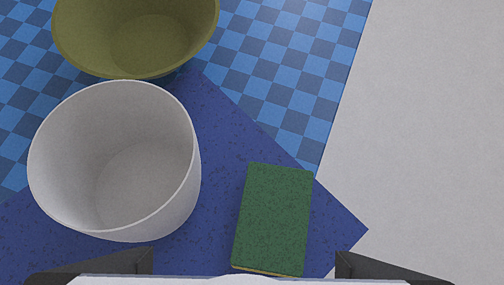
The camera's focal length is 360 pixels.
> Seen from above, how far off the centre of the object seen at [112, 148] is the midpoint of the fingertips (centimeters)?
14.8
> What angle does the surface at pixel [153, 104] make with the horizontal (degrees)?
86
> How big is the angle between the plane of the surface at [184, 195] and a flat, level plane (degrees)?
88
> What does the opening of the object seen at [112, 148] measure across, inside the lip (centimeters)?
13.1
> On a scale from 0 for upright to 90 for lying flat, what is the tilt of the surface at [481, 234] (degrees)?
90
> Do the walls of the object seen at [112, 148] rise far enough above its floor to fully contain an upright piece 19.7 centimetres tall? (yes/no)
no
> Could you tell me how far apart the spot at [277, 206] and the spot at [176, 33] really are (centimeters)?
26.7
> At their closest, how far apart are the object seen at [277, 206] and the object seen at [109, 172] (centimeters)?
4.3
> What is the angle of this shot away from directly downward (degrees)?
25
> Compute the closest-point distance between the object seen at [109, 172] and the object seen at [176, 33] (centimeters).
3.1
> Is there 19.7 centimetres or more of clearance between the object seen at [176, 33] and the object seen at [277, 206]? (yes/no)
no
